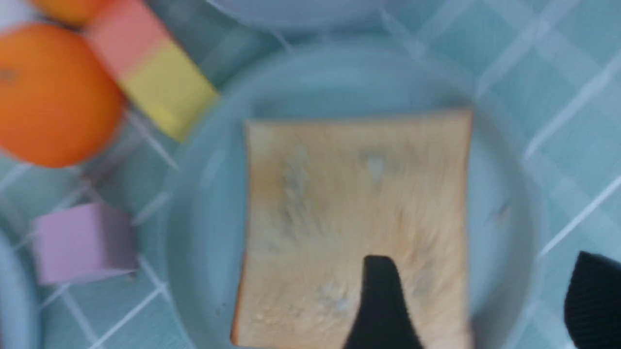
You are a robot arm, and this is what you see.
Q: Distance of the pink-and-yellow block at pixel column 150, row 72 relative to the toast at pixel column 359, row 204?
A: About 4.9 inches.
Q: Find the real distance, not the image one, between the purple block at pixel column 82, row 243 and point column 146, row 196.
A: Roughly 1.7 inches in a straight line.
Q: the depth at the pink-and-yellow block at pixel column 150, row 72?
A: About 8.7 inches.
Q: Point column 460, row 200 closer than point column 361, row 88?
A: Yes.
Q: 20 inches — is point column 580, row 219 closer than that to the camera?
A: Yes.
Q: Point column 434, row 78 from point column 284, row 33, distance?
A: ~3.6 inches
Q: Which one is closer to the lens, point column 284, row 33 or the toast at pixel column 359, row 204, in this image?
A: The toast at pixel column 359, row 204 is nearer the lens.
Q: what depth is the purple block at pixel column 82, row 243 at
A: Close to 8.6 inches.
